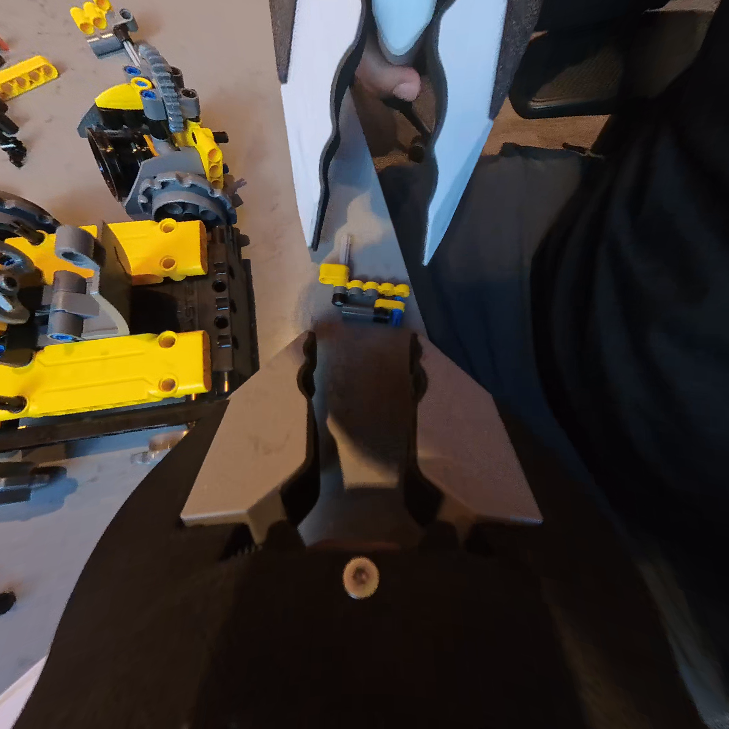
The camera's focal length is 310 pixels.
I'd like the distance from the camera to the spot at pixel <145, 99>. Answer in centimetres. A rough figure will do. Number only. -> 13
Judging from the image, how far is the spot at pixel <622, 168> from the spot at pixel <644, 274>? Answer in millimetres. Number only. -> 84
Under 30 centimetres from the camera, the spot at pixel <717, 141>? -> yes
